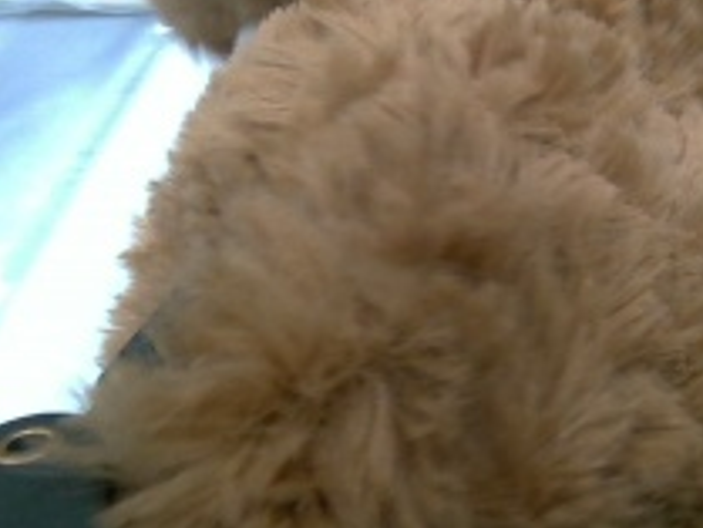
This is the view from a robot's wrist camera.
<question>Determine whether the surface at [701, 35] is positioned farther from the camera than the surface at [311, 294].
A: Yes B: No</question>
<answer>A: Yes</answer>
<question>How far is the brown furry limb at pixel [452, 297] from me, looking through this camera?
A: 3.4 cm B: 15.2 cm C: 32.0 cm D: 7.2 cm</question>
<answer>D: 7.2 cm</answer>
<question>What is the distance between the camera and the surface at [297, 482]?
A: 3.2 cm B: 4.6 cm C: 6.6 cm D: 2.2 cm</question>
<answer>C: 6.6 cm</answer>
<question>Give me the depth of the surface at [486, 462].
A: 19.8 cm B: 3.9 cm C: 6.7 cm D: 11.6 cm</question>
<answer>C: 6.7 cm</answer>
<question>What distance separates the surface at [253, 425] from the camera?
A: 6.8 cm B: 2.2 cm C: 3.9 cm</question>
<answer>A: 6.8 cm</answer>
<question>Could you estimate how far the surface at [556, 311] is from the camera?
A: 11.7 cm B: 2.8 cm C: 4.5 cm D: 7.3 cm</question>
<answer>D: 7.3 cm</answer>
